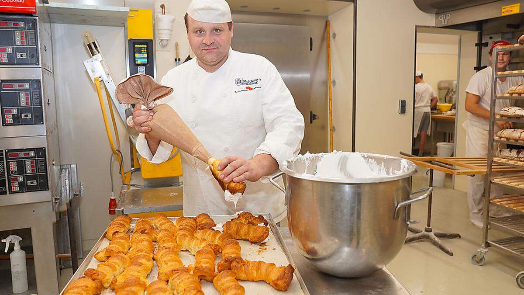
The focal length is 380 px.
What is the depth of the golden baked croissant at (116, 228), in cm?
131.5
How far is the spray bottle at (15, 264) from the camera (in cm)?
251.0
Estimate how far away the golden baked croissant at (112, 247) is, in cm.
114.6
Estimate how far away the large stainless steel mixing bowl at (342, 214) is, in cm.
90.1
